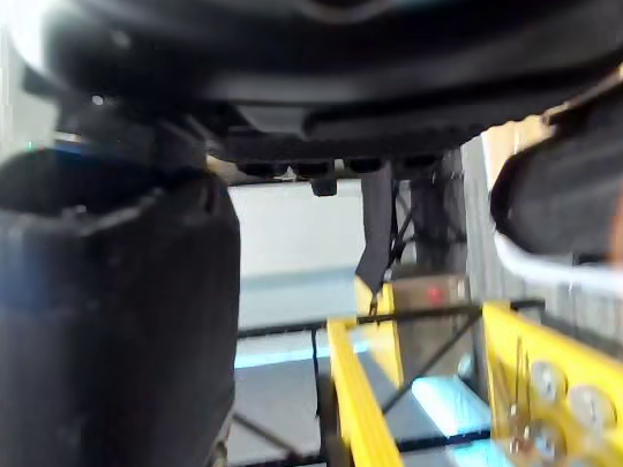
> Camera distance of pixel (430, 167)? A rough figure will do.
It's roughly 9 cm from the lens.
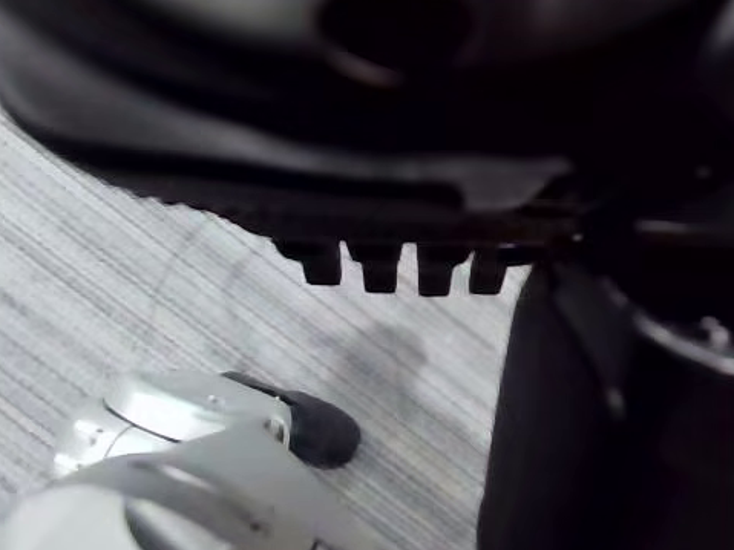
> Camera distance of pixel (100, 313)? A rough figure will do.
It's roughly 56 cm from the lens.
